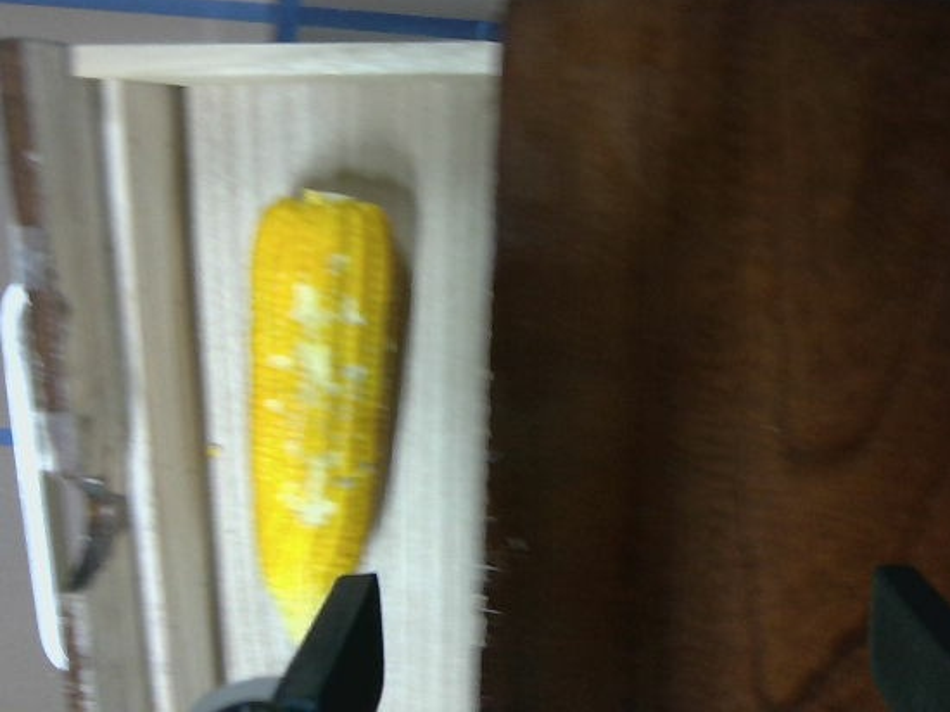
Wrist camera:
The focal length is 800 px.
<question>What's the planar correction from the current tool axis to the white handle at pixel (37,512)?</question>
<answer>Aligning the claw with the white handle at pixel (37,512) in the gripper's own frame takes 193 millimetres to the left and 28 millimetres down.</answer>
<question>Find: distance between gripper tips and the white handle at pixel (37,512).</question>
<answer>The fingertips are 224 millimetres from the white handle at pixel (37,512).</answer>
